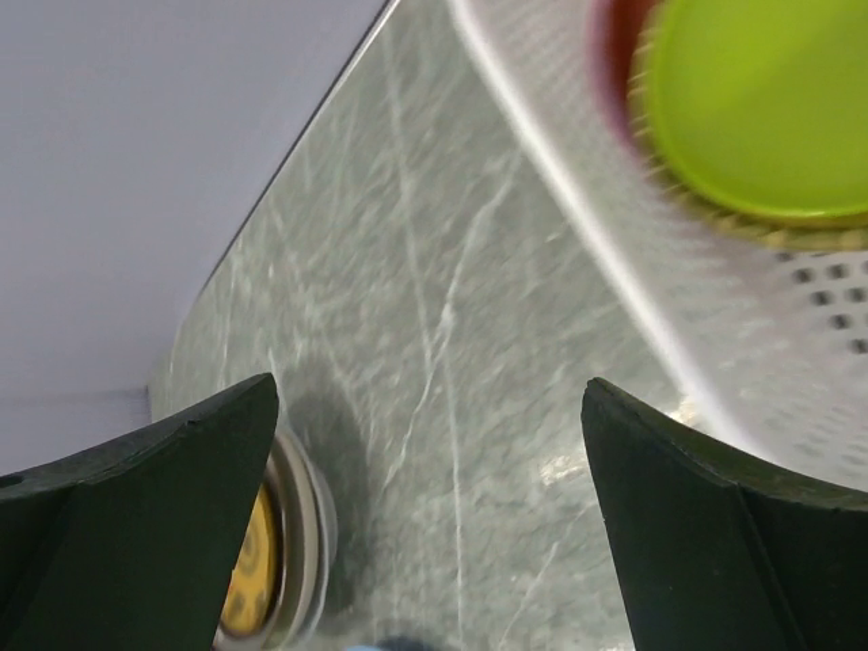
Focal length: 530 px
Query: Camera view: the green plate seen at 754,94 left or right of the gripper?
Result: right
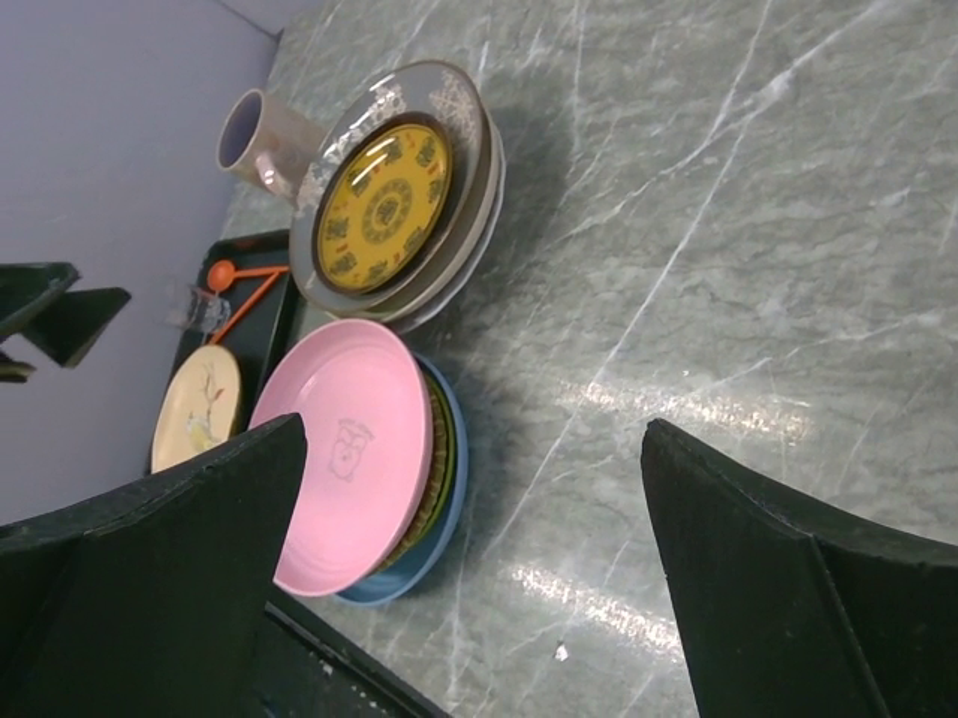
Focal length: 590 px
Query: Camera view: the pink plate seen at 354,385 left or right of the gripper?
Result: left
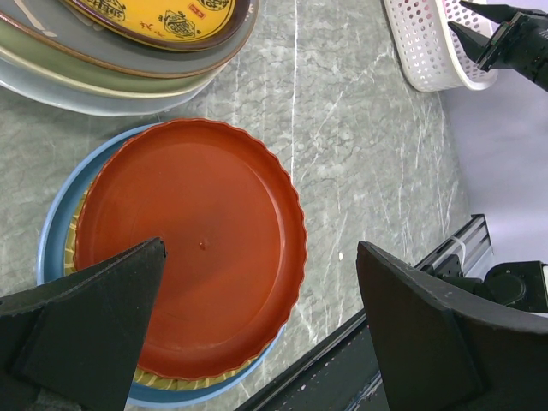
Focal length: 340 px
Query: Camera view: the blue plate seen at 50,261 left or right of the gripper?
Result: left
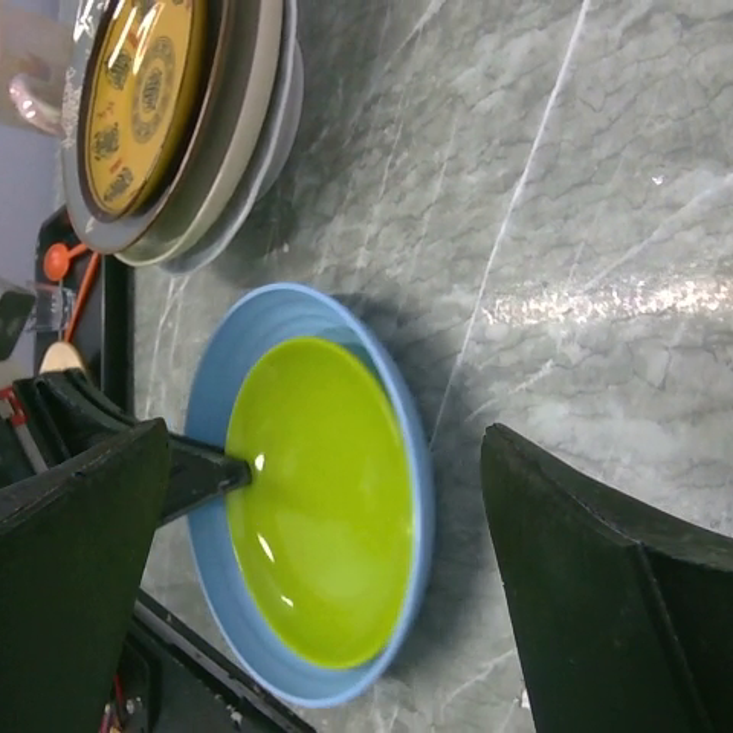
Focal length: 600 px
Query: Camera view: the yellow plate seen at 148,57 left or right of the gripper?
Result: left
